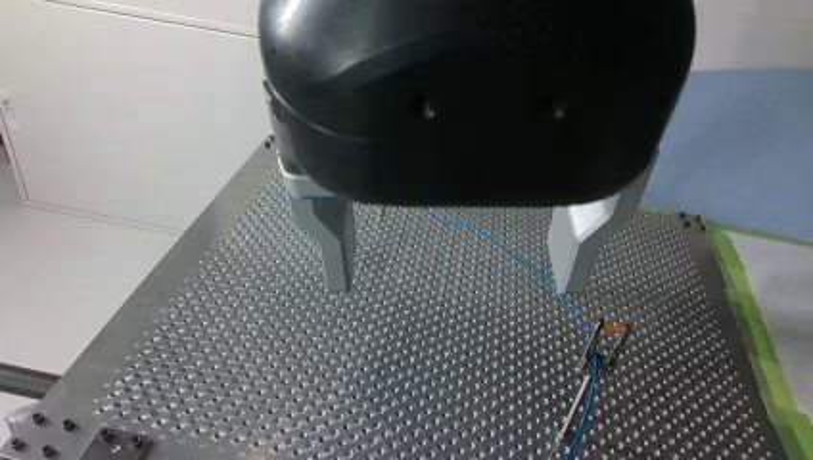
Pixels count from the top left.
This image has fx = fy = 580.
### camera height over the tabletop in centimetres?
51.1

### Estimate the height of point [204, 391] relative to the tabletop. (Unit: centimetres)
0.0

